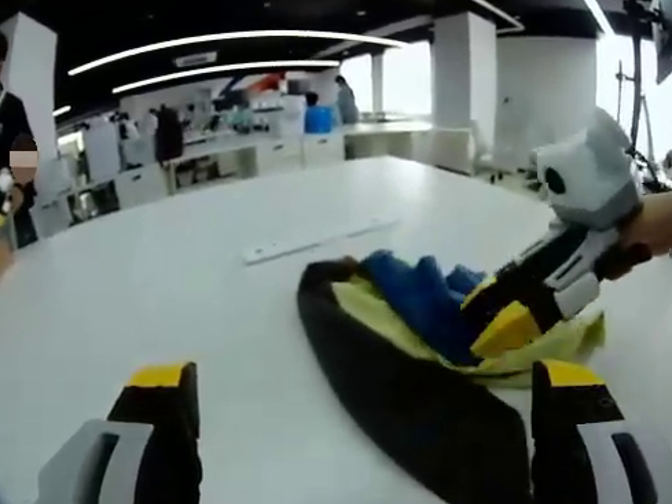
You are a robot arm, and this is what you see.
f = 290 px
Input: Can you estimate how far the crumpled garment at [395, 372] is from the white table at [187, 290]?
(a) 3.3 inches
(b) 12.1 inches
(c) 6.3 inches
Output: b
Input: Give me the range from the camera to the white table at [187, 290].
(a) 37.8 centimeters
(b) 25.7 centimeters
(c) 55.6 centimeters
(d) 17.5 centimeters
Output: a
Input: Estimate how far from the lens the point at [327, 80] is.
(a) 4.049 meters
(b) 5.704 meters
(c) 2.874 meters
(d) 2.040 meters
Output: b
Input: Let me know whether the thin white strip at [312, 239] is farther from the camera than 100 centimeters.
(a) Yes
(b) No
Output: b
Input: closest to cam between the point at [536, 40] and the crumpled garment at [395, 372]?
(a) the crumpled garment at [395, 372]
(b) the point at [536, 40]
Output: a
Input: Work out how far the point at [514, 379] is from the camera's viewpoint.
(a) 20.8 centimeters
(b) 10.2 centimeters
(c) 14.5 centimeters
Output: a
